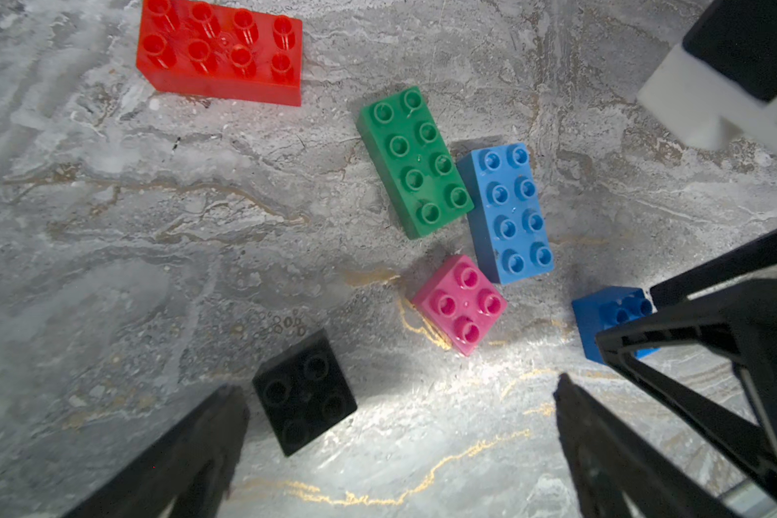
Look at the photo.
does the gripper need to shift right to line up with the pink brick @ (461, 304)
Yes
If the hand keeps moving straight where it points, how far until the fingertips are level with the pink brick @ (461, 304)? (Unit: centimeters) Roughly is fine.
6 cm.
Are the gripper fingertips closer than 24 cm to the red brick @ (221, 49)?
Yes
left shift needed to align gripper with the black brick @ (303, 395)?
Yes
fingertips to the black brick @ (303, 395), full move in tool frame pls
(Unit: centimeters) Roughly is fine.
The gripper should go 4 cm to the left, 3 cm down and 2 cm forward.
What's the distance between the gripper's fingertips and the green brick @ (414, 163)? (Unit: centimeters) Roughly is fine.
Distance is 10 cm.
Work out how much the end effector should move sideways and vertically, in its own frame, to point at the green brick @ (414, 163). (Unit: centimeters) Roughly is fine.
Aligning the claw with the green brick @ (414, 163) in the gripper's own frame takes 1 cm to the right and 4 cm up.
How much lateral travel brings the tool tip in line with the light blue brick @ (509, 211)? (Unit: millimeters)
About 54 mm to the right.
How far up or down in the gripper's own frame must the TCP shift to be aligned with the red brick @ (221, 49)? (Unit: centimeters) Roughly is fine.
The up/down move of the end effector in its own frame that lines it up with the red brick @ (221, 49) is 8 cm up.
